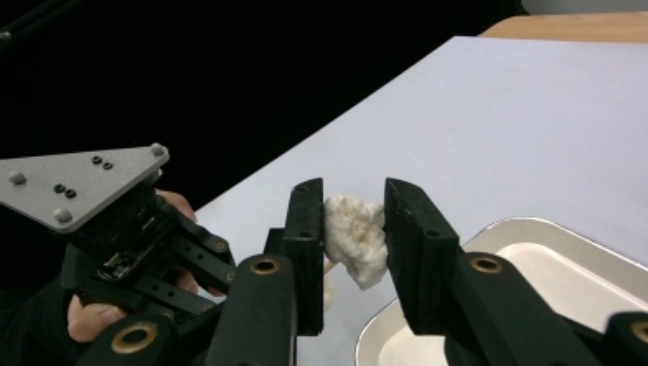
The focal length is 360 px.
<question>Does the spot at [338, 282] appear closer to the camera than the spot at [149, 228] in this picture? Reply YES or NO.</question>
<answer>NO</answer>
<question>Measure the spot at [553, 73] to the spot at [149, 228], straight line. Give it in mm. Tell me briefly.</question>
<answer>That's roughly 396 millimeters.</answer>
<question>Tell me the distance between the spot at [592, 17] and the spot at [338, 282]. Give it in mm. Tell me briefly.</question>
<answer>About 440 millimeters, straight-line.</answer>
